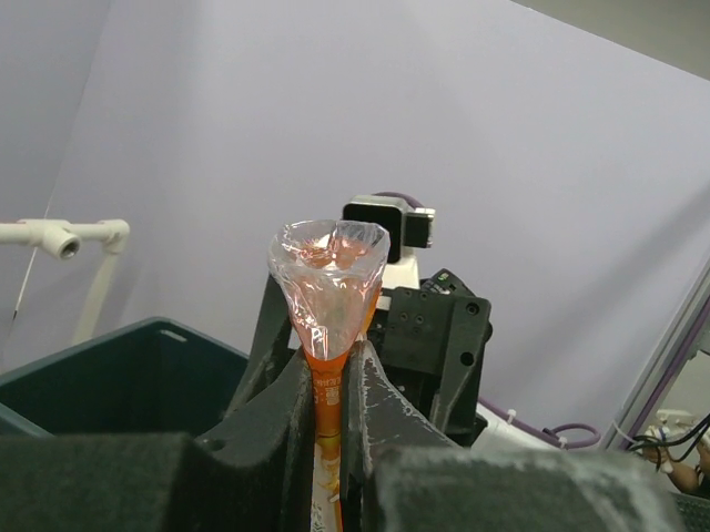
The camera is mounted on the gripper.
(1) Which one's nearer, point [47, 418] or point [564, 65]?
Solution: point [47, 418]
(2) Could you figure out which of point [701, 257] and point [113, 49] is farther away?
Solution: point [113, 49]
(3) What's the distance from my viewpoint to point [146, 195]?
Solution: 32.9 inches
